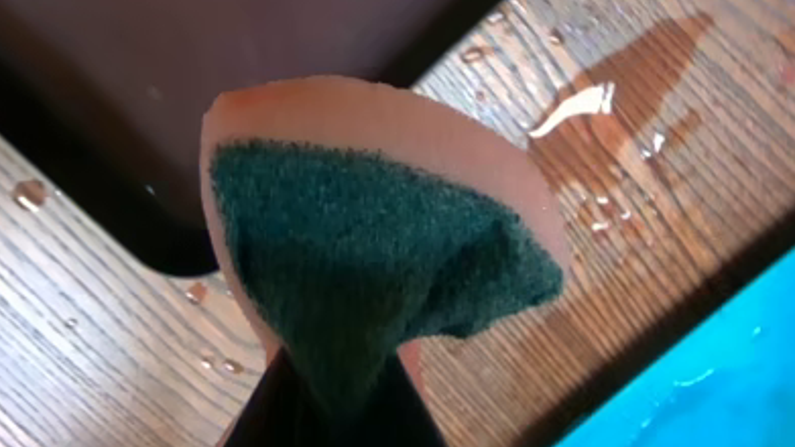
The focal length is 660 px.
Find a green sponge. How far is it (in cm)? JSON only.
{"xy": [383, 259], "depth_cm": 8.6}
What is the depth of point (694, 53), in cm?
26.9
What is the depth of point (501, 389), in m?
0.297
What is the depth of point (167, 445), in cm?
29.4
